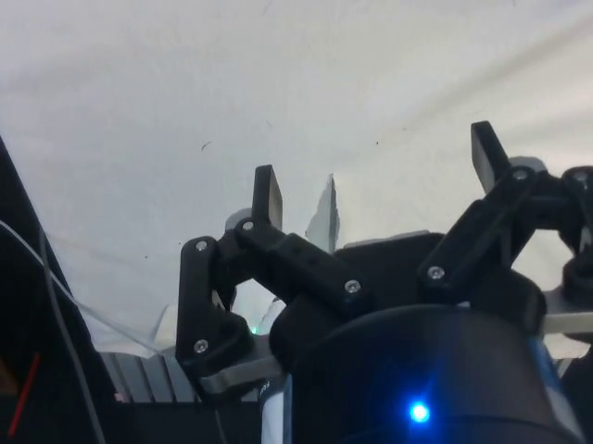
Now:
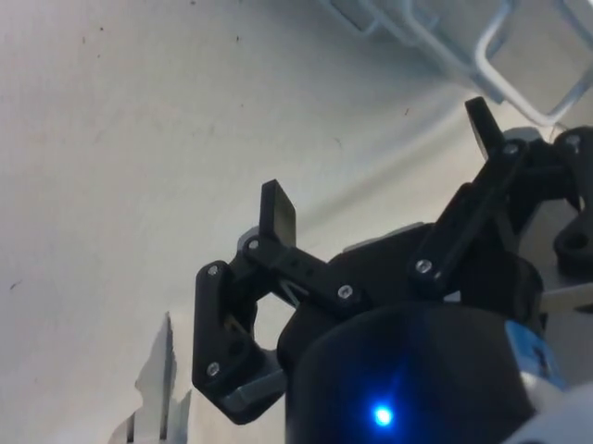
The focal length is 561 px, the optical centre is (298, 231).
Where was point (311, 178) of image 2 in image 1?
[479, 40]
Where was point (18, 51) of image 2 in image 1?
out of view
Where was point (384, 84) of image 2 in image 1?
out of view
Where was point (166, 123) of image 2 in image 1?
out of view
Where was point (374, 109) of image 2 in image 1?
out of view
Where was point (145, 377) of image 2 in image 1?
[314, 229]
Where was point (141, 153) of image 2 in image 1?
[303, 22]
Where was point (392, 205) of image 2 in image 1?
[573, 67]
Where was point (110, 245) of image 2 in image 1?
[279, 112]
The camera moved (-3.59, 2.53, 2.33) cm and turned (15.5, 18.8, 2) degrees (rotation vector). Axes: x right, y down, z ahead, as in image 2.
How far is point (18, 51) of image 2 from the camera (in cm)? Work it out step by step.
Same point in image 1: out of view, so can't triangulate
Depth ≈ 45.8 cm
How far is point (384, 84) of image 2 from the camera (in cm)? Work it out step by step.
Same point in image 1: out of view, so can't triangulate
Depth ≈ 55.8 cm
